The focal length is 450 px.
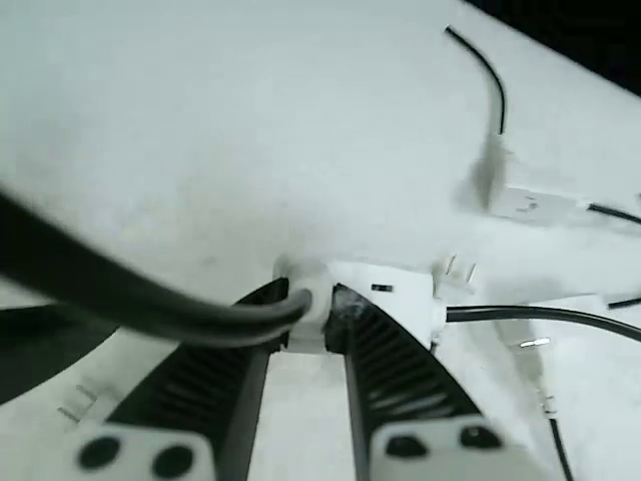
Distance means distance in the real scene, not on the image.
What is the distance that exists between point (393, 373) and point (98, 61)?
1.265ft

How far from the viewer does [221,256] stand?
0.946 feet

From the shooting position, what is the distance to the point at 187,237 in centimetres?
29.4

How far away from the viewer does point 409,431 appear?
0.079 metres

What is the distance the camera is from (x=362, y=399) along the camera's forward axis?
91mm

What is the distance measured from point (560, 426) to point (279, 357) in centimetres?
15.2

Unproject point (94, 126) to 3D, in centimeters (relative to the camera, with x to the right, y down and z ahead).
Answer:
(-16.5, -8.0, 34.2)

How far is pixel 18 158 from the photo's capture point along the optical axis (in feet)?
1.065

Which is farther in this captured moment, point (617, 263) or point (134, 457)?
point (617, 263)

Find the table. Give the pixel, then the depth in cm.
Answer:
(200, 120), 34.9 cm

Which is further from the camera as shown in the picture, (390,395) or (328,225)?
(328,225)

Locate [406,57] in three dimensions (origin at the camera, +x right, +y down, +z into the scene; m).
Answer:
(0.077, -0.149, 0.386)

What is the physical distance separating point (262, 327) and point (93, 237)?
0.231 metres

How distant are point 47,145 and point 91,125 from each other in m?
0.034

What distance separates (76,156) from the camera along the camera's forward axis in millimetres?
326

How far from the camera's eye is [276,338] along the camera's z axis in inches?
4.70

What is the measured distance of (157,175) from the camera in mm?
320
